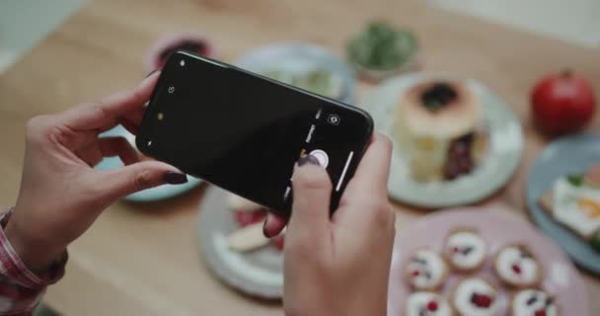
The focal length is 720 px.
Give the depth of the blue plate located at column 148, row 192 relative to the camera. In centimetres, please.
Approx. 75.3 centimetres.
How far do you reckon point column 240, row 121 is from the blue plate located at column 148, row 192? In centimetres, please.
Approx. 21.5 centimetres.
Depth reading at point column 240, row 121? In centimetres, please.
Approx. 58.0 centimetres.
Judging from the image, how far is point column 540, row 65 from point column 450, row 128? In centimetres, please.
Approx. 14.0 centimetres.
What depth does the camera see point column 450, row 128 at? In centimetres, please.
Approx. 78.0 centimetres.
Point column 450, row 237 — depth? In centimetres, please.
Approx. 70.5 centimetres.
